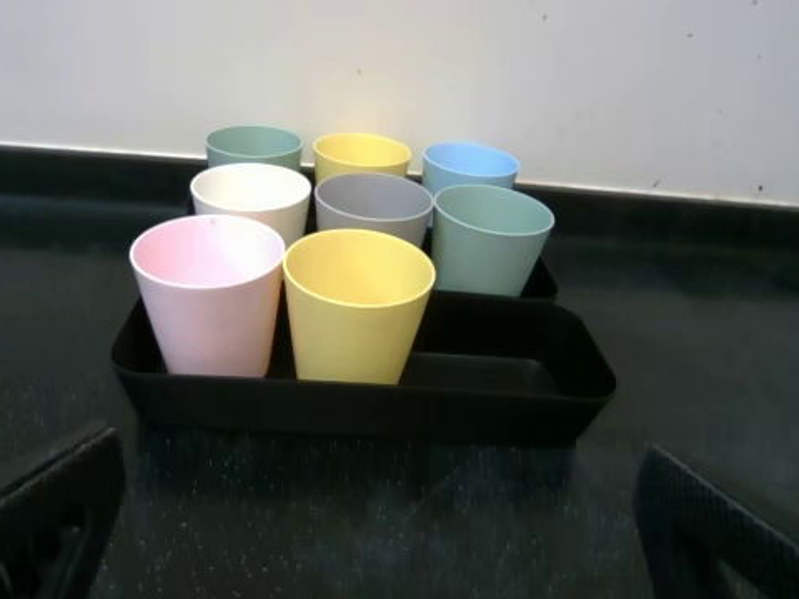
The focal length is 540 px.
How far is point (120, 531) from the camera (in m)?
0.234
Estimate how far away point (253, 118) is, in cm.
46.2
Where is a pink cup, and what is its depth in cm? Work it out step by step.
Position in the image: (208, 295)
Edges: (140, 293), (279, 297)
Apparent size = sqrt((279 - 140)**2 + (297 - 293)**2) = 139 px
True size ~ 6.6 cm
Depth = focal length * true size / apparent size = 540 * 6.6 / 139 = 25.6 cm
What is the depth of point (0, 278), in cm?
38.9
